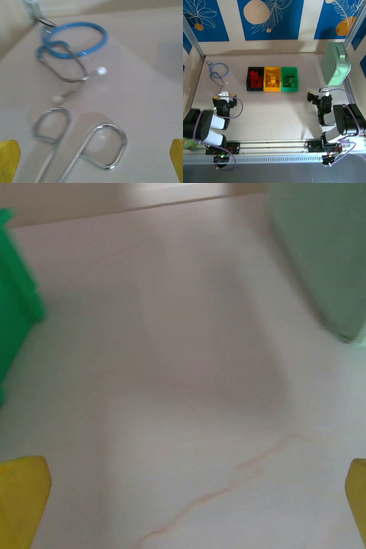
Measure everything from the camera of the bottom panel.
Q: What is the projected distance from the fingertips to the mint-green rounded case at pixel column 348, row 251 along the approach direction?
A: Approximately 4.4 in
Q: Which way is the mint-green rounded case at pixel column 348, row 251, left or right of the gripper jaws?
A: Right
